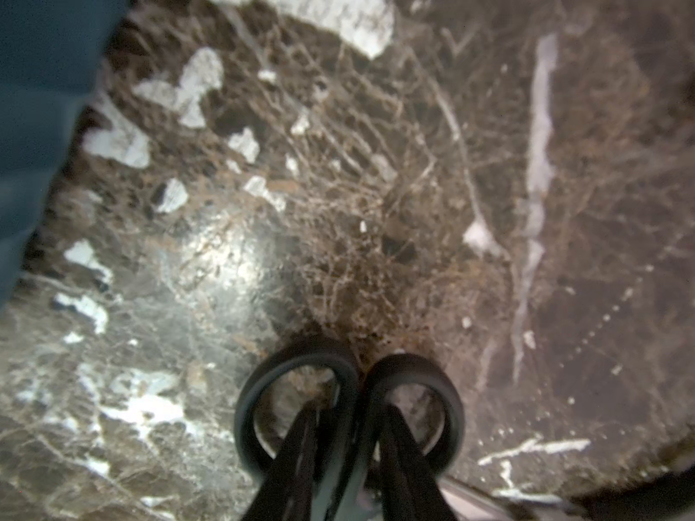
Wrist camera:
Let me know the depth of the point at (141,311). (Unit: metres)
The point at (141,311) sits about 0.082 m away.

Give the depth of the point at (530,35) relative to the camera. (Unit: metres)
Somewhere near 0.062 m.

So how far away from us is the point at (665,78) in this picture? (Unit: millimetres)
66 mm or so.

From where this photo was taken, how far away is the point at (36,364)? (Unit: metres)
About 0.087 m.

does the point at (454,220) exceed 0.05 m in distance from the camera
Yep

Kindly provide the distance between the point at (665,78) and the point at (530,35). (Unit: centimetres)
They're about 3.2 cm apart.

